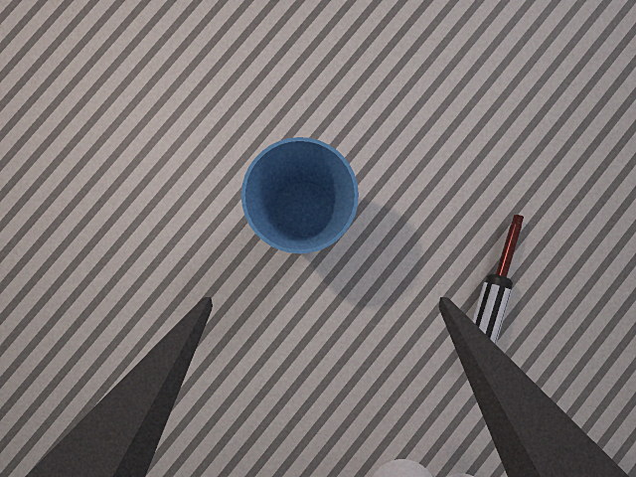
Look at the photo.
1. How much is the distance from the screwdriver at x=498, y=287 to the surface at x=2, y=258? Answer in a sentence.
That's roughly 0.487m.
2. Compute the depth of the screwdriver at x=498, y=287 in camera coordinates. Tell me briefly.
Depth: 0.322m.
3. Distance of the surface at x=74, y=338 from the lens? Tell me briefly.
Approximately 0.341m.
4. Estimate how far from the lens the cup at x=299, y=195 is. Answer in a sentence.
I'd say 0.345m.
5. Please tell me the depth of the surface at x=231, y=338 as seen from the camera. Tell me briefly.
0.342m or so.
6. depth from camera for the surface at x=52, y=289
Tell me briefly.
Around 0.343m.
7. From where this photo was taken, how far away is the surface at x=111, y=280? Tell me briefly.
Looks like 0.344m.
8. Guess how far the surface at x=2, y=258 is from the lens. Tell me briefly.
0.344m from the camera.
